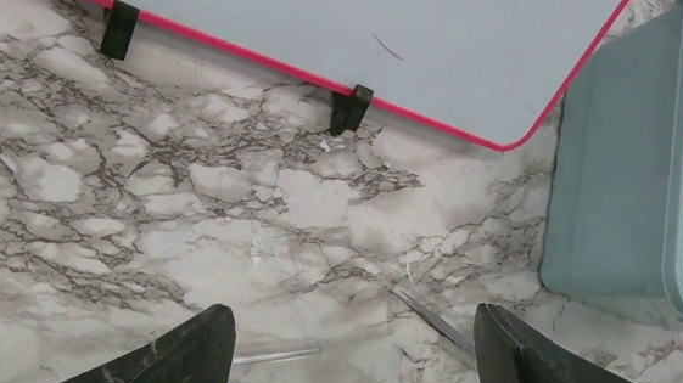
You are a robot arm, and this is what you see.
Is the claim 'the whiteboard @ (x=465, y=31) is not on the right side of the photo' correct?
no
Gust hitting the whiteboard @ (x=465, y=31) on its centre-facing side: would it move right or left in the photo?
right
